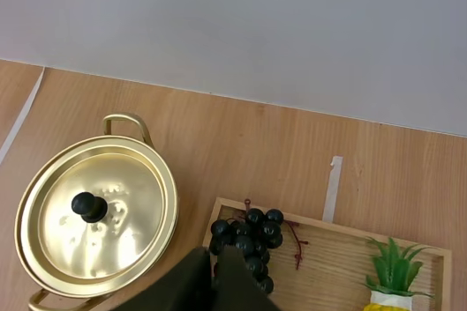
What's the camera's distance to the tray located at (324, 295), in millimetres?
About 366 millimetres.
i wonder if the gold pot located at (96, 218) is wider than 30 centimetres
No.
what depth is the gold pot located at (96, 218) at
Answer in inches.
13.4 inches.
